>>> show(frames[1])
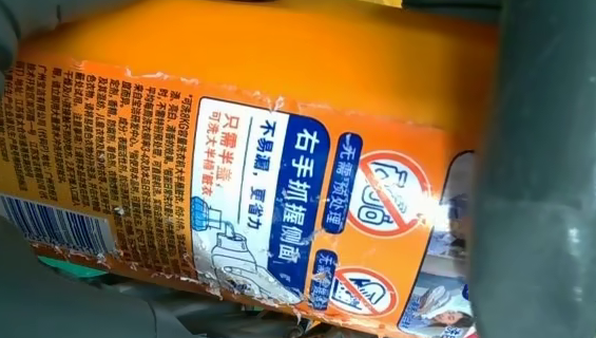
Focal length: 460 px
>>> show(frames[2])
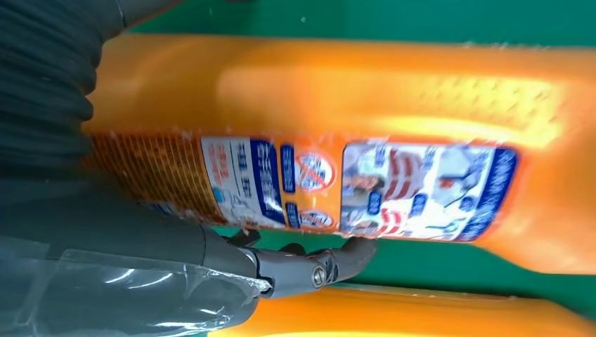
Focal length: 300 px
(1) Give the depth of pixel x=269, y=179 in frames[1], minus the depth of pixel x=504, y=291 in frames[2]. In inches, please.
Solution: -4.5
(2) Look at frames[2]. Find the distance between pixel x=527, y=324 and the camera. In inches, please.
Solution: 6.9
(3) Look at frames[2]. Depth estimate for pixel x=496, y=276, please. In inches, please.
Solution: 7.6
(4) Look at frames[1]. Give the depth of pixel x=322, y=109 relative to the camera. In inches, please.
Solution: 3.1
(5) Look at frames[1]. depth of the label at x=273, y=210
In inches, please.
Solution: 3.4
